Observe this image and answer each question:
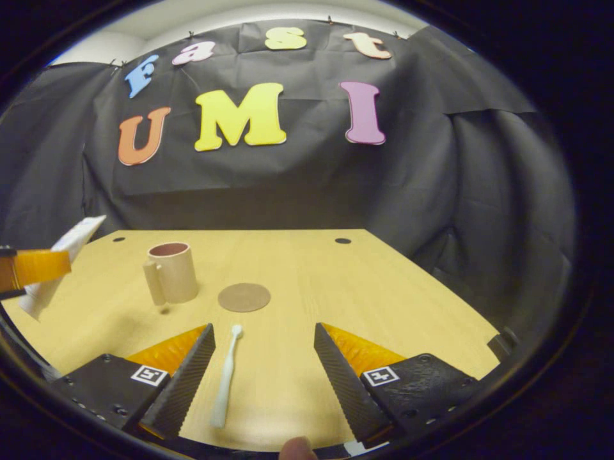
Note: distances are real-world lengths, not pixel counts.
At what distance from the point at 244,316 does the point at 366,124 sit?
2.561ft

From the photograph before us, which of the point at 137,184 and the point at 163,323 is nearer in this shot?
the point at 163,323

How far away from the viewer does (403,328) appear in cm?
25.4

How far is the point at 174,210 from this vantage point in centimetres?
69.5

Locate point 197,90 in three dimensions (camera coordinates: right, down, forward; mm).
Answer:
(-433, -714, 603)

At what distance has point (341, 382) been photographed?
79 mm

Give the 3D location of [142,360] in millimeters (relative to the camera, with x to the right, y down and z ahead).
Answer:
(-82, 81, 60)

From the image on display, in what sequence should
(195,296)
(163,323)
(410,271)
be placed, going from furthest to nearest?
(410,271), (195,296), (163,323)

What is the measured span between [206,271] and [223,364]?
271 mm

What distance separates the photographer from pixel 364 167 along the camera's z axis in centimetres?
71.2

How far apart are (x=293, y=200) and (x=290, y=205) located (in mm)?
22

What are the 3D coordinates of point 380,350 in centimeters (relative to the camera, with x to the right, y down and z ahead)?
(4.8, 7.9, 9.8)

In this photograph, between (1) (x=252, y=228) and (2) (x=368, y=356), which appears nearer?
(2) (x=368, y=356)

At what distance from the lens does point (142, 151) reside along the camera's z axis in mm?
635

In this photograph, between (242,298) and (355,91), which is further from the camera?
(355,91)

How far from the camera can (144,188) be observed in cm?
66.0

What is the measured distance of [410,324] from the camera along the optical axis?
25.9 centimetres

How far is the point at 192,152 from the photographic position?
0.655 meters

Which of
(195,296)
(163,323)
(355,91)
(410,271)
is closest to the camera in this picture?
(163,323)

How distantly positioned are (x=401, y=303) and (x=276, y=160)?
0.625 m

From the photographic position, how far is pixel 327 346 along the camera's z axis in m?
0.111

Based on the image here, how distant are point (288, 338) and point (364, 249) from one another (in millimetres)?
400

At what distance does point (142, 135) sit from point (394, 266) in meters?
1.136
